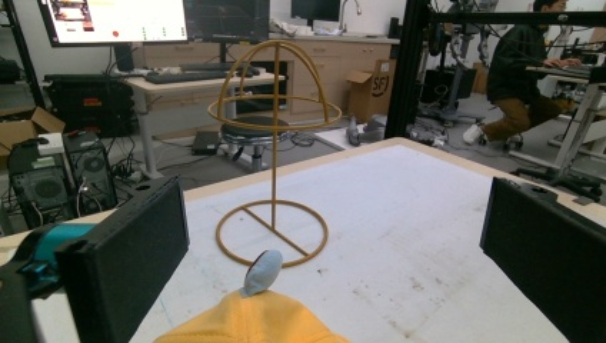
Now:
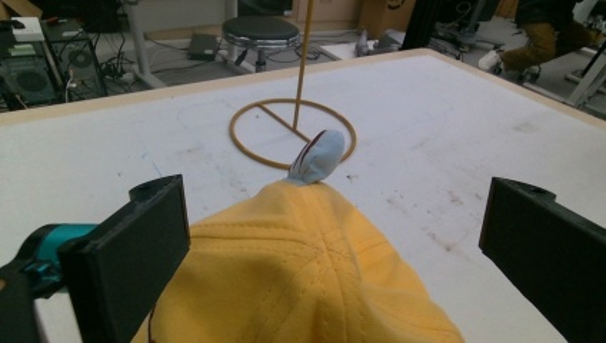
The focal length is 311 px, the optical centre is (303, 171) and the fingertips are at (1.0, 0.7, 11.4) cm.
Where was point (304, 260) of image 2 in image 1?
out of view
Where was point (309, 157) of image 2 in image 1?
[250, 275]
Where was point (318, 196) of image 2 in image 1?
[253, 306]
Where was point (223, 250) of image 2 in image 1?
out of view
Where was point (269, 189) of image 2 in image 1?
[224, 300]
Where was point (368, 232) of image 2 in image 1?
[313, 328]
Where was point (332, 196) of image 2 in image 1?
[267, 304]
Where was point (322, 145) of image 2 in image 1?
[259, 265]
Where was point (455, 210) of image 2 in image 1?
[415, 296]
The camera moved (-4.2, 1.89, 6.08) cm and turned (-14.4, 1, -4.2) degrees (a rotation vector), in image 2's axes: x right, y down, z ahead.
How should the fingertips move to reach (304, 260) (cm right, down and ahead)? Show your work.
Same point in image 1: out of view, so can't triangulate
Depth ≈ 10.6 cm
Right of the camera = (x - centre x) · depth / focal length = (304 - 303) · 10.6 / 311 = 0.0 cm
Down from the camera = (y - centre y) · depth / focal length = (260 - 171) · 10.6 / 311 = 3.0 cm
Offset = (right, down, depth) - fingertips = (0.0, 3.0, 10.6) - (1.0, 0.7, 11.4) = (-1.0, 2.3, -0.8) cm
Between the fingers? no
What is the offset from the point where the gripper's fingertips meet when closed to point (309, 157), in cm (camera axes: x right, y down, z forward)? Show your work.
Same point in image 1: (250, 275)
Lens distortion: small
With the camera's turn undone = (250, 275) rotated by (14.4, -1, 4.2) degrees = (243, 189)
Shift in x = 243 - 309 = -66 px
Pixels from centre = 243 - 303 = -60 px
Depth = (focal length · move right - pixels from centre · move ahead) / shift = (311 · (-4.2) - (-60) · 6.08) / (-66) = (-1306.2 - (-364.8)) / (-66) = -941.4 / (-66) = 14.3 cm
Right of the camera = (x - centre x) · depth / focal length = (309 - 303) · 14.3 / 311 = 0.3 cm
Down from the camera = (y - centre y) · depth / focal length = (157 - 171) · 14.3 / 311 = -0.6 cm
Offset = (right, down, depth) - fingertips = (0.3, -0.6, 14.3) - (1.0, 0.7, 11.4) = (-0.7, -1.3, 2.9) cm
Between the fingers? no
